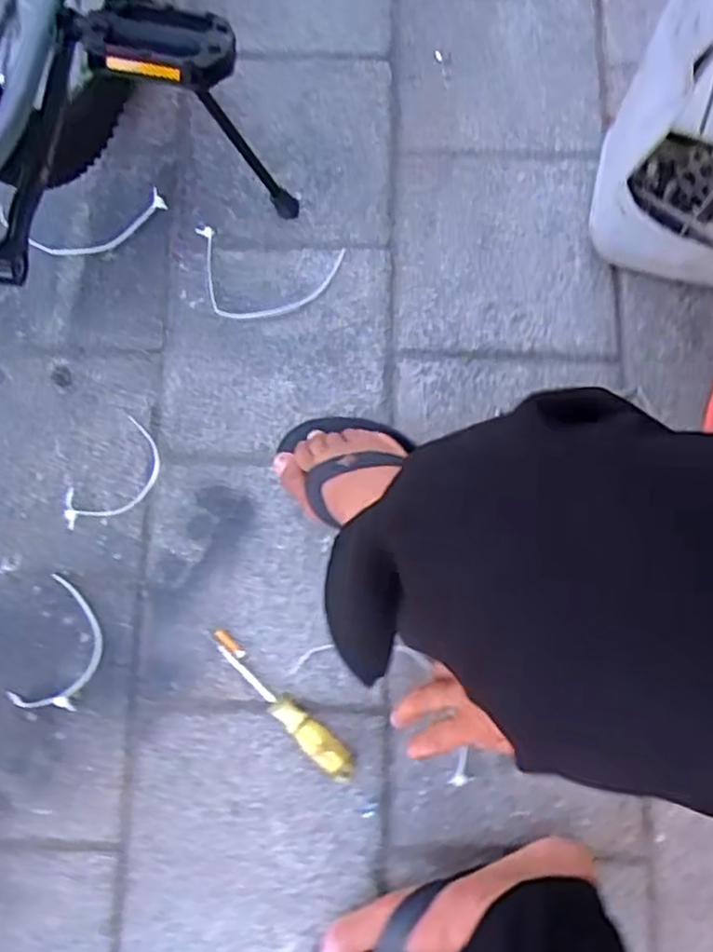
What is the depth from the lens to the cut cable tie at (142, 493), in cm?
75.1
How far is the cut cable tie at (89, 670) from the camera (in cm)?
72.3
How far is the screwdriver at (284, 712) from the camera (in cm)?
70.4
